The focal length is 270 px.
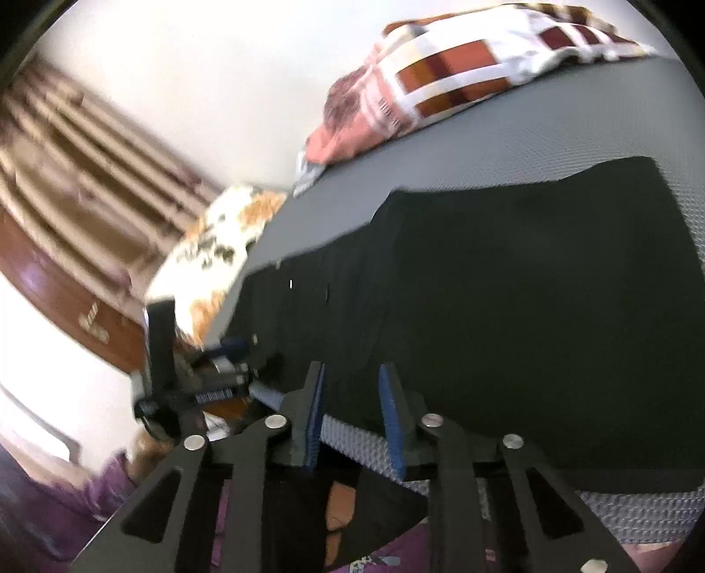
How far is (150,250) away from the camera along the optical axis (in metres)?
0.865

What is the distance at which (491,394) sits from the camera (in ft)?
0.413

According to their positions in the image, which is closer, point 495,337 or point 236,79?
point 495,337

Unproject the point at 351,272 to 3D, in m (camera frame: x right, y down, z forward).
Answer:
(0.002, -0.025, 0.274)

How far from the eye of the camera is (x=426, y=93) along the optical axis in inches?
12.34

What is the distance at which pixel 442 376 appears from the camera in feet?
0.499

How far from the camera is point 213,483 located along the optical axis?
0.188ft

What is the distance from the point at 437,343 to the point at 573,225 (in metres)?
0.124

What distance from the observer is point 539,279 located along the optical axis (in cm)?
13.0

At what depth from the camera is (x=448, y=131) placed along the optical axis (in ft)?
1.047

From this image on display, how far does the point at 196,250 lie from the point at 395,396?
0.870m

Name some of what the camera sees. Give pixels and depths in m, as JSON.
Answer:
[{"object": "jeans", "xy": [528, 300], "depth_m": 0.129}]

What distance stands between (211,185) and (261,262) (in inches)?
30.24

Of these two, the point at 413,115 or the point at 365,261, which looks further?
the point at 413,115

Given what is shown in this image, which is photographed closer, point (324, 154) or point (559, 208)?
point (559, 208)

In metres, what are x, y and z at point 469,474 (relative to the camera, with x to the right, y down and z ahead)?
(0.030, 0.045, 0.053)

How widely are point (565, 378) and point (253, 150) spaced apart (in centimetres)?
98.3

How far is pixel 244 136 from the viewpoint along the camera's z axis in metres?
0.739
